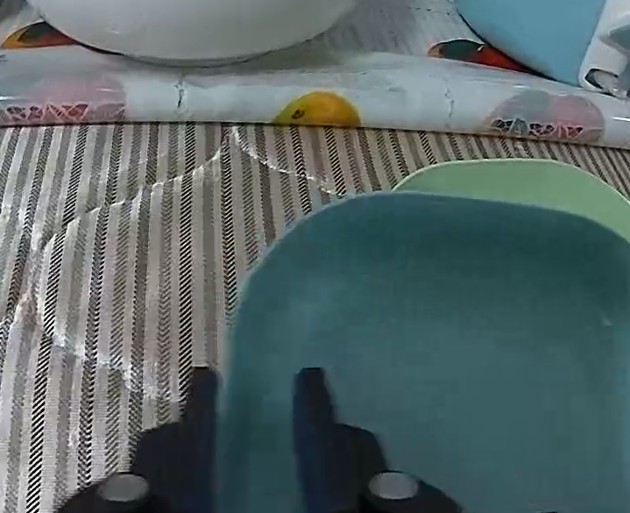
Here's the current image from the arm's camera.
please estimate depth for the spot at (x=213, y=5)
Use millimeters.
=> The spot at (x=213, y=5) sits 183 millimeters from the camera.
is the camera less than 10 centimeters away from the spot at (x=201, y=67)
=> No.
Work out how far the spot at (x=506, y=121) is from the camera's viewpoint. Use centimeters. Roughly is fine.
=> From where the picture was taken, the spot at (x=506, y=121) is about 25 centimeters away.
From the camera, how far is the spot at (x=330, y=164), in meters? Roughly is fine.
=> From the lens, the spot at (x=330, y=164) is about 0.23 meters away.
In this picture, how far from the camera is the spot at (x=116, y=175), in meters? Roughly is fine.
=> Measured from the camera, the spot at (x=116, y=175) is 0.21 meters away.
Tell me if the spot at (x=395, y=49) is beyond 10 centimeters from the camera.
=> Yes.
